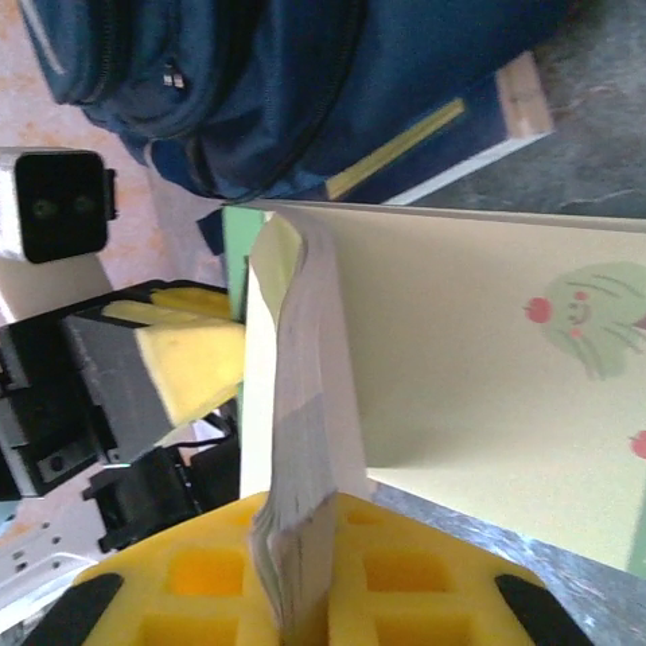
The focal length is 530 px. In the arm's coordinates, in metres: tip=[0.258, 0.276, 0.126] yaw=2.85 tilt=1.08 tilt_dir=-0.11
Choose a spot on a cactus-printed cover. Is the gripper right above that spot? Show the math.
Cactus-printed cover: at (504, 390)
Where the gripper would land: (611, 370)
Gap right in the image ≈ -0.018 m
Gap up in the image ≈ -0.015 m
Image right, in the arm's axes = (cos(yaw), sin(yaw)) = (cos(2.85), sin(2.85)) = (-0.958, 0.287)
Image up, in the arm's axes = (-sin(yaw), cos(yaw)) = (-0.287, -0.958)
Move = gap right * image right + gap up * image up = -0.018 * (-0.958, 0.287) + (-0.015) * (-0.287, -0.958) = (0.022, 0.009) m
Target = tip + move = (0.258, 0.276) + (0.022, 0.009) = (0.280, 0.285) m
Distance to move = sqrt(0.022^2 + 0.009^2) = 0.024 m
Lined up (within 0.02 m)? 0.024 >= 0.02, so no
